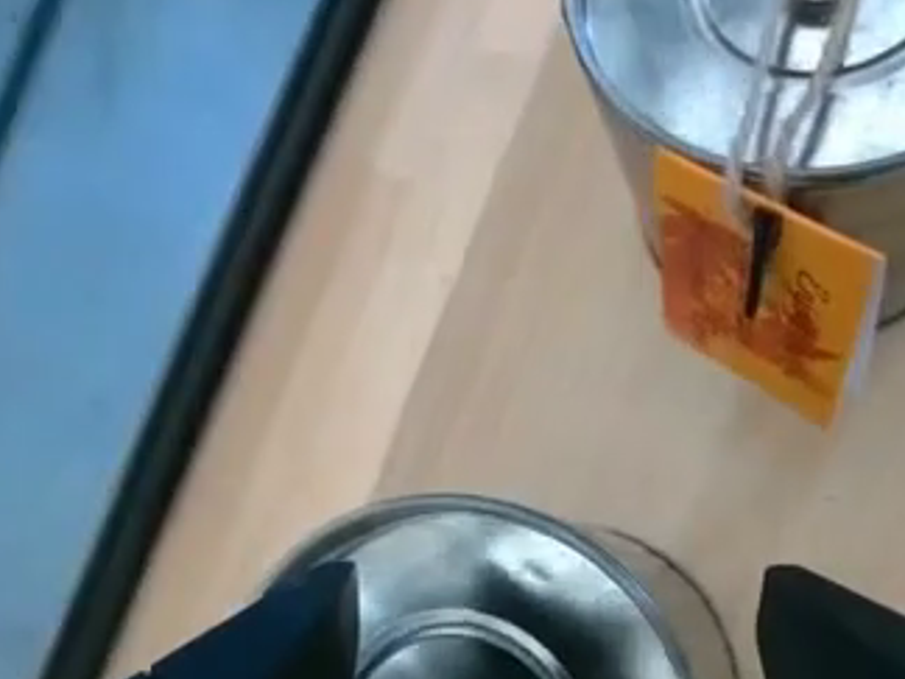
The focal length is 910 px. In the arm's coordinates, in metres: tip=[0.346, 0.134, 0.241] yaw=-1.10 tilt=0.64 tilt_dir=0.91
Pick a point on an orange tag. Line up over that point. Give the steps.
Orange tag: at (775, 289)
Going straight down, the gripper lands at: (572, 605)
Error right in the picture ≈ 0.029 m
Error up in the picture ≈ 0.048 m
Picture right, in the arm's axes = (cos(yaw), sin(yaw)) = (cos(-1.10), sin(-1.10)) = (0.454, -0.891)
Picture up, in the arm's axes = (-sin(yaw), cos(yaw)) = (0.891, 0.454)
Move = error right × picture right + error up × picture up = 0.029 × (0.454, -0.891) + 0.048 × (0.891, 0.454) = (0.056, -0.004) m
New position = tip + move = (0.346, 0.134) + (0.056, -0.004) = (0.402, 0.130) m
Distance to move = √(0.056² + (-0.004)²) = 0.056 m
Lined up to begin with (within 0.02 m)? 0.056 ≥ 0.02, so no
